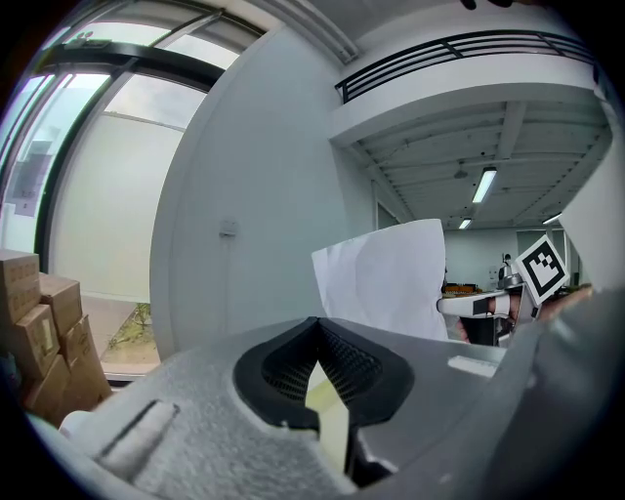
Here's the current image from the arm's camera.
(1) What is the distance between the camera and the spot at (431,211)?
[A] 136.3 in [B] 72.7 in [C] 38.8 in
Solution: A
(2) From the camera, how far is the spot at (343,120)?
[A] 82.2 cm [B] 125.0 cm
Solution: B
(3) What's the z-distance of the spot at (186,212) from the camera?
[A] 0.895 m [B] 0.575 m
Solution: B
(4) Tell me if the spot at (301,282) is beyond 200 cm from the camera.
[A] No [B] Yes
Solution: A
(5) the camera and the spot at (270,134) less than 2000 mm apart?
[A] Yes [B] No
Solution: A
